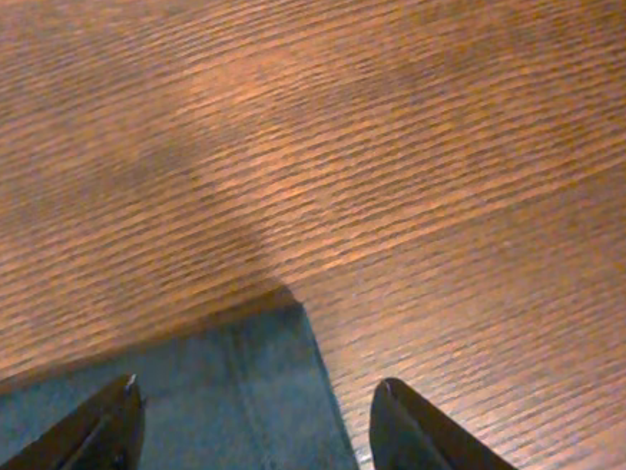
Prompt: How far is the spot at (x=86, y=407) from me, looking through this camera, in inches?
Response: 2.8 in

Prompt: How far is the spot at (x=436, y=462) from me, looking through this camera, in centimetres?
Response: 6.7 cm

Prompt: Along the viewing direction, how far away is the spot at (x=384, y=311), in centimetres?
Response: 14.5 cm

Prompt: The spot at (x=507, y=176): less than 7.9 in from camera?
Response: yes

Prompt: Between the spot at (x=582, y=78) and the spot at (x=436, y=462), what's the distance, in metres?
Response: 0.149 m

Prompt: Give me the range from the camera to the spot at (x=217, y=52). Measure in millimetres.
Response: 142 mm

